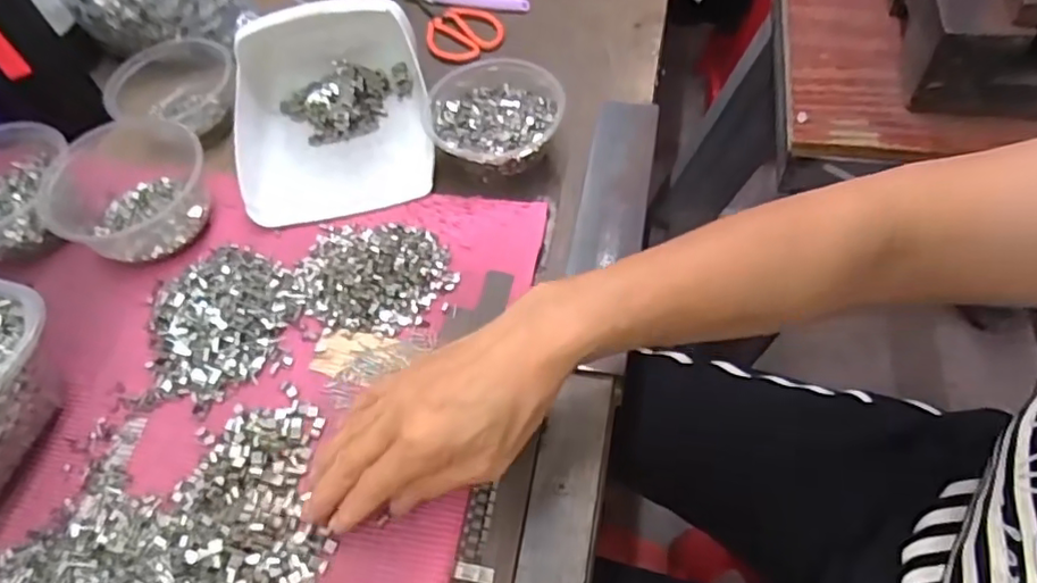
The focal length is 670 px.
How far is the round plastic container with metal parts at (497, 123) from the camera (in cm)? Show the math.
Edges: (430, 115), (563, 115)
Real span ≈ 10.6 cm
Apparent span = 563 − 430 = 133 px
Depth = focal length × real span / apparent span = 670 × 10.6 / 133 = 53.4 cm
